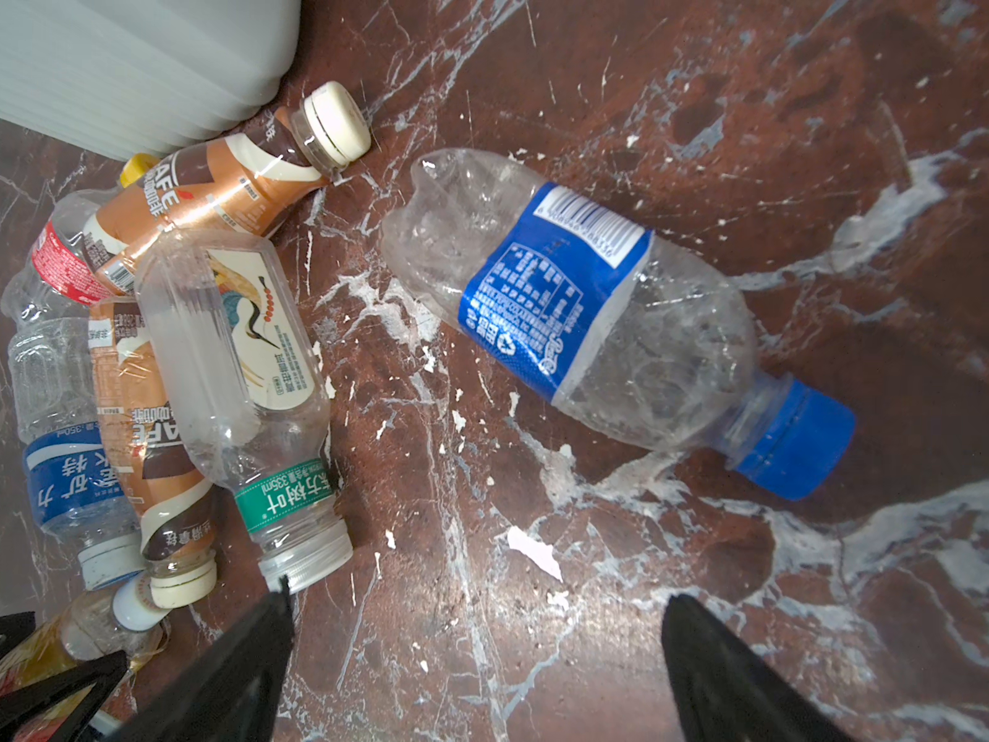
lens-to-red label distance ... 256 mm
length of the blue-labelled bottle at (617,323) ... 149 mm
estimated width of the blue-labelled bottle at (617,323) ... 61 mm
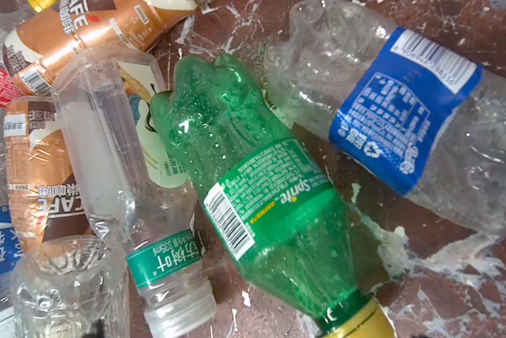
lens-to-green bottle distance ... 156 mm
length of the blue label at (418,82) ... 59 mm
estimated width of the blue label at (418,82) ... 38 mm
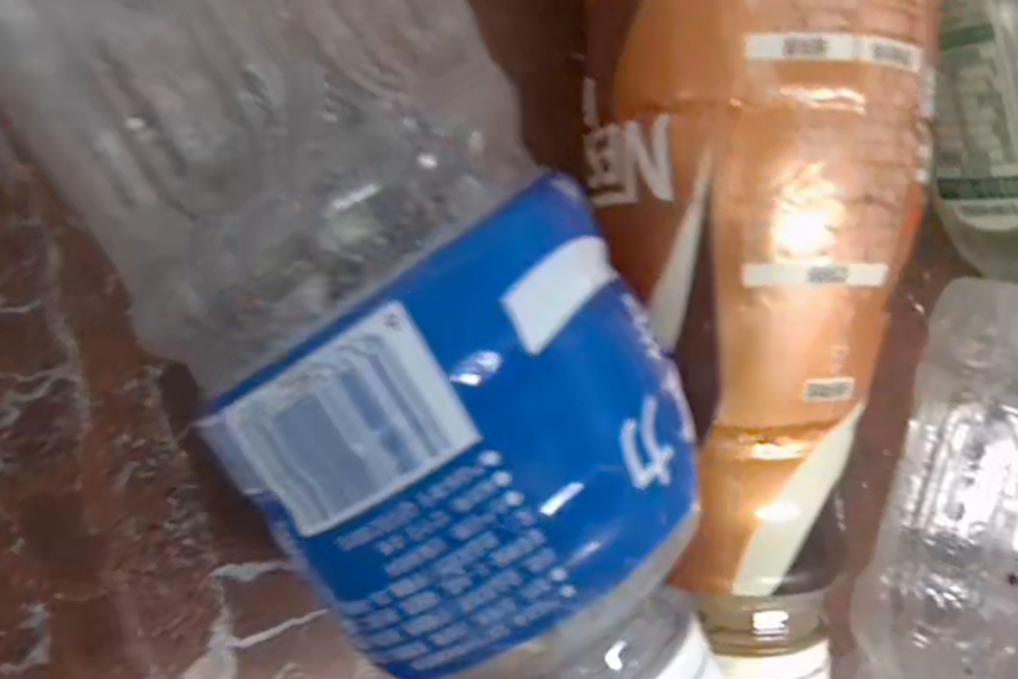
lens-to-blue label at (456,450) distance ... 130 mm
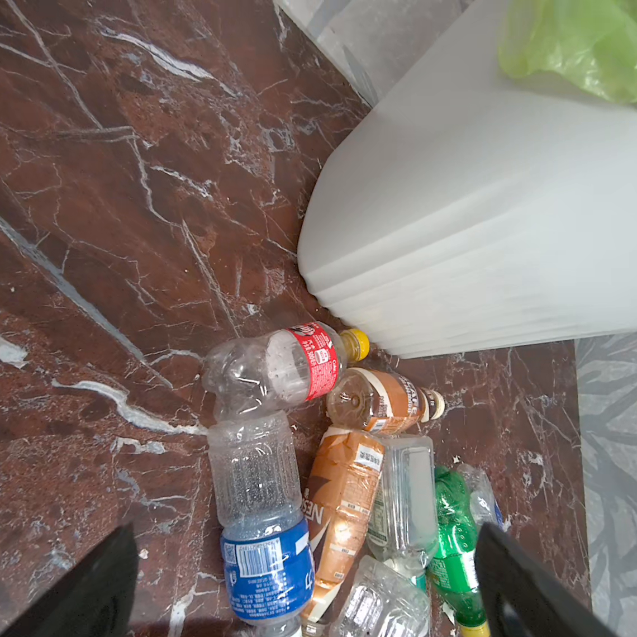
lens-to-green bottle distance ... 372 mm
